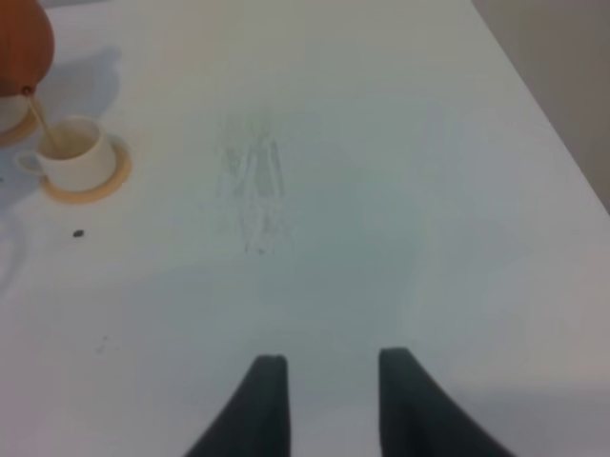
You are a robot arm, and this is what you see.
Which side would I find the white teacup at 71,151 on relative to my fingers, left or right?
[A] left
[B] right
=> [A] left
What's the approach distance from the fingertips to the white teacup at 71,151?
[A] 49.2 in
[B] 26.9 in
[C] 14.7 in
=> [C] 14.7 in
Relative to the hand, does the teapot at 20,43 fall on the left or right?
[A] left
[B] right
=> [A] left
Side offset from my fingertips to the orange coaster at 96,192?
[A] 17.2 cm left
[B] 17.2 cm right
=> [A] 17.2 cm left
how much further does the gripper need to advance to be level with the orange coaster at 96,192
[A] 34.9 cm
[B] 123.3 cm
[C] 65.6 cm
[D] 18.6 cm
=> [A] 34.9 cm
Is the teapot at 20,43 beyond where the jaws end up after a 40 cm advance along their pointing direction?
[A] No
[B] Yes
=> [A] No
